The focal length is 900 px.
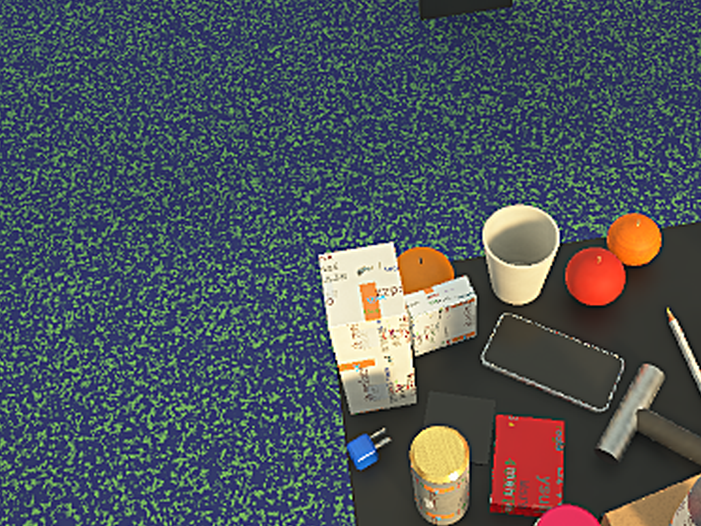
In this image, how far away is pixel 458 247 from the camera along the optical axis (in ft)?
6.871

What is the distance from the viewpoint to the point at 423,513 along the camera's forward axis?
0.899 m

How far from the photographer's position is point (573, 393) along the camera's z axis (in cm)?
95.6

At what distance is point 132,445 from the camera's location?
1.919 metres

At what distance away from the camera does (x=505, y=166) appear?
220.6 centimetres

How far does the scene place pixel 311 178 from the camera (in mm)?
2249

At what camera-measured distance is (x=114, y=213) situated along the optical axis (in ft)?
7.389

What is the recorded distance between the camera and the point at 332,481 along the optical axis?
1.831 metres

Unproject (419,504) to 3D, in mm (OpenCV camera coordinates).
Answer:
(68, 235, 886)

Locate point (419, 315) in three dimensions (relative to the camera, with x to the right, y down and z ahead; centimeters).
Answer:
(7.2, 5.4, 93.6)

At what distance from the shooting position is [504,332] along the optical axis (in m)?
1.003
